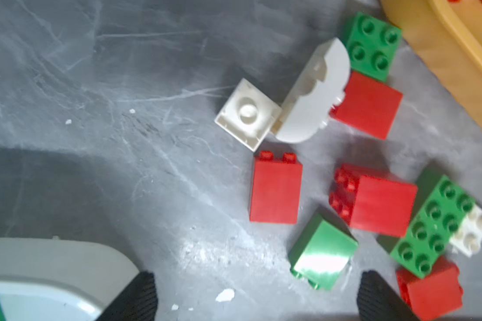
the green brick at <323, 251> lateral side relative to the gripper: right
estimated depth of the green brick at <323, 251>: 0.197 m
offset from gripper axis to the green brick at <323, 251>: 0.042 m right; 0.074 m down
